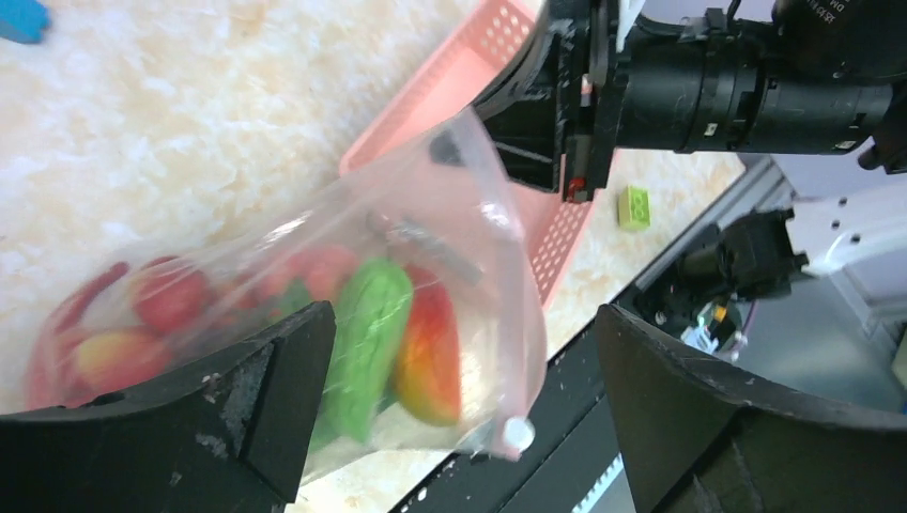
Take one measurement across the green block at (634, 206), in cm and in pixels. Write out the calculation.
True size ≈ 5.3 cm
Opposite edges: (634, 187), (634, 230)
Apparent size = 230 − 187 = 43 px
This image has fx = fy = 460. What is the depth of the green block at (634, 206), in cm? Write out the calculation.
Depth = focal length × true size ÷ apparent size = 460 × 5.3 ÷ 43 = 56.7 cm
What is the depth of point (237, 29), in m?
0.44
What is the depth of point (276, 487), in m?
0.10
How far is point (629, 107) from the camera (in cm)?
20.4
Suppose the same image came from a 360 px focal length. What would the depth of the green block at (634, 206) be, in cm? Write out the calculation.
Depth = focal length × true size ÷ apparent size = 360 × 5.3 ÷ 43 = 44.4 cm
